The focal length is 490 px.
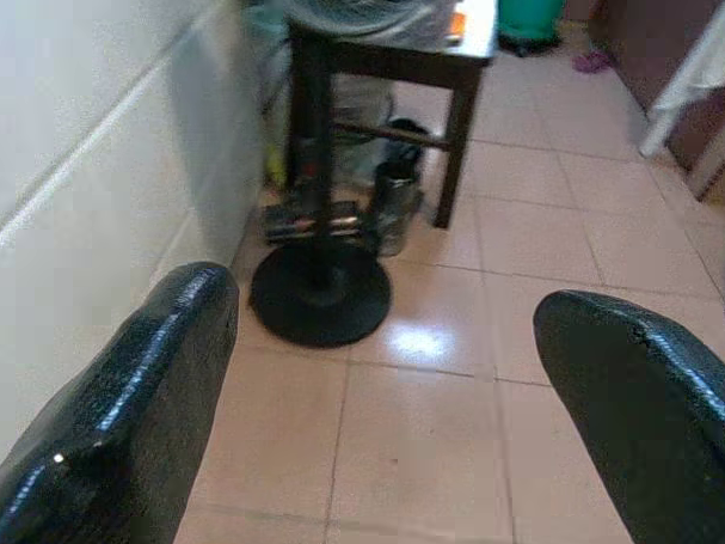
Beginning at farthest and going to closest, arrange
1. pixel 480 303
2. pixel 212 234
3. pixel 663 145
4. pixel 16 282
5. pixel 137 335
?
pixel 663 145 → pixel 480 303 → pixel 212 234 → pixel 16 282 → pixel 137 335

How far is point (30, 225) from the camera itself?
40.9 centimetres

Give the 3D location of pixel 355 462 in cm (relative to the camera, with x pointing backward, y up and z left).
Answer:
(-79.9, -31.0, 1.2)

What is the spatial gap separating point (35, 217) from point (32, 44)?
137 mm

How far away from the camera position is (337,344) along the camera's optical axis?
35.97 inches

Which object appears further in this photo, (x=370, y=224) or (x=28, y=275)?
(x=370, y=224)

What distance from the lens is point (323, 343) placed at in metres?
0.906

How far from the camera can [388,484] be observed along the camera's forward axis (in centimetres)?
78.1

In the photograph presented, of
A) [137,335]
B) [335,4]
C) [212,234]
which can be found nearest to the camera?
[137,335]

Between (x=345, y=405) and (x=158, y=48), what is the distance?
0.610 m

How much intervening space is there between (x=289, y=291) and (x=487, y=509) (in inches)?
20.42

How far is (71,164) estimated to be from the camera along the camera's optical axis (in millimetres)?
450

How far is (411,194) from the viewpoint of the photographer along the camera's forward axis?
99.9 cm

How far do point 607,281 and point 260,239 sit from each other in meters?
0.777

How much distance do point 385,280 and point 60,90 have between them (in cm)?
68.7

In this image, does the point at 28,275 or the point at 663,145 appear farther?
the point at 663,145

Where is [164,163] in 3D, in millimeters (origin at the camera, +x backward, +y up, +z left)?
(-639, 143, 260)

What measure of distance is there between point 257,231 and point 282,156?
19.9cm

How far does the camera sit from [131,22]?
0.519 meters

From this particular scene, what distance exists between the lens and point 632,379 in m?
0.074

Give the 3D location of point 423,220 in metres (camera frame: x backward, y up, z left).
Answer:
(-1.184, 0.125, -0.147)

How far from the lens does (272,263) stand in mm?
1009

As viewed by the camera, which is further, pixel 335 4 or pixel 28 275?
pixel 335 4
